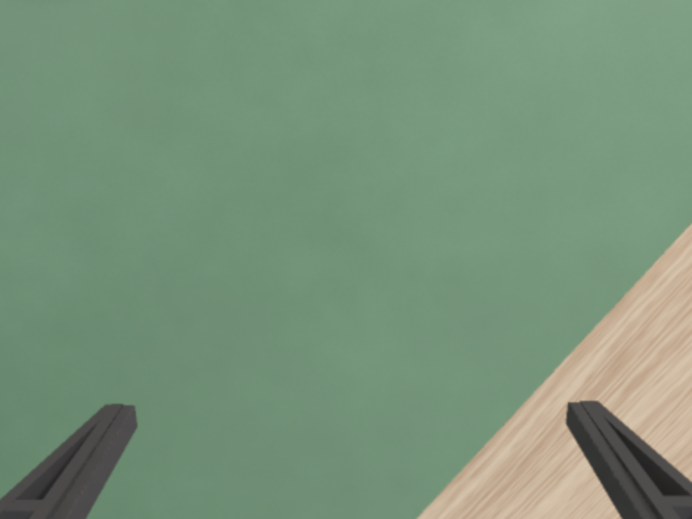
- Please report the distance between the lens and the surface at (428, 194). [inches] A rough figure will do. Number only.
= 7
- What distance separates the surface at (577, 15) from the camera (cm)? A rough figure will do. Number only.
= 17
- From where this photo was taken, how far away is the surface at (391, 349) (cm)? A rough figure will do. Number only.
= 20
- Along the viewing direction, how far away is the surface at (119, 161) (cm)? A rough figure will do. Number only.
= 18
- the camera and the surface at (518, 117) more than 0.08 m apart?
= yes
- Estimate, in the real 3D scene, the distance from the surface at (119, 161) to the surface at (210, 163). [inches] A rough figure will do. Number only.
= 1
